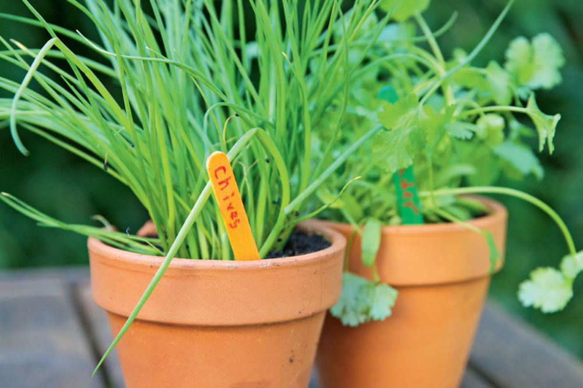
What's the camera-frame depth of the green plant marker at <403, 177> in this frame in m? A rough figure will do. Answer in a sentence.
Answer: The green plant marker at <403, 177> appears at a camera distance of 0.47 m.
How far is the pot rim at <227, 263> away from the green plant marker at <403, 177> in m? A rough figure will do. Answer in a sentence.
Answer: A string stretched from the pot rim at <227, 263> to the green plant marker at <403, 177> would measure 0.13 m.
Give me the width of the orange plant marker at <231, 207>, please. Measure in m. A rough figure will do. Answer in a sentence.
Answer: The estimated width of the orange plant marker at <231, 207> is 0.01 m.
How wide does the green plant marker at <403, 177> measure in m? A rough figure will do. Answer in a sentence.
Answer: The span of the green plant marker at <403, 177> from edge to edge is 0.01 m.
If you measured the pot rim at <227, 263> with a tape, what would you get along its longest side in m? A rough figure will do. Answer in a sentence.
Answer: Lengthwise, the pot rim at <227, 263> comes in at around 0.11 m.
